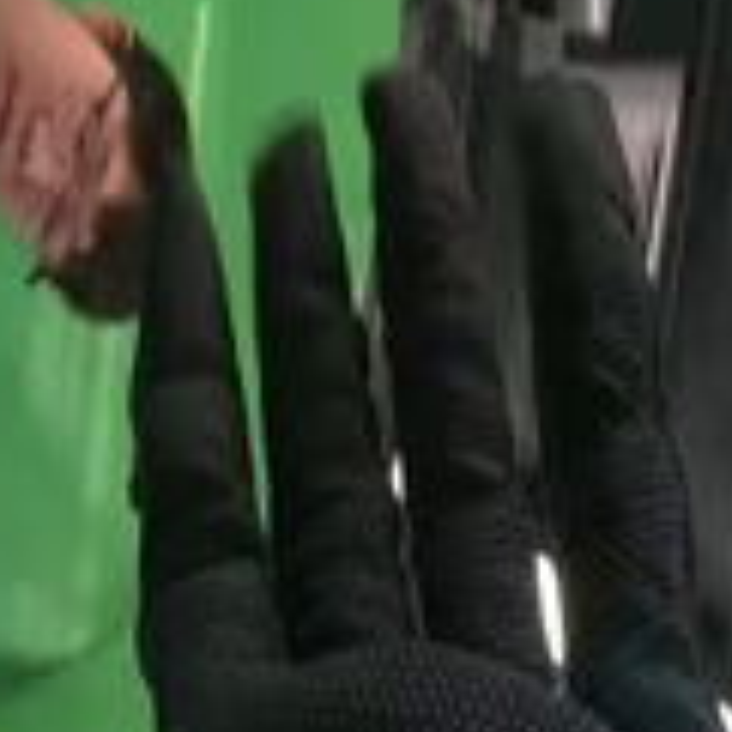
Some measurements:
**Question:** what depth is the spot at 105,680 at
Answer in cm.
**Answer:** Estimated at 110.4 centimeters.

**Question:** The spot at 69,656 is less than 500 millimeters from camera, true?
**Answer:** No

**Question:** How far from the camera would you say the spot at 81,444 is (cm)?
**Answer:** Its depth is about 107.5 centimeters.

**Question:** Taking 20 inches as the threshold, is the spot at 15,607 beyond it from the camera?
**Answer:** Yes

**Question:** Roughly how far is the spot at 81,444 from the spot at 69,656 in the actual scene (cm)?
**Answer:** It's about 18.4 centimeters.

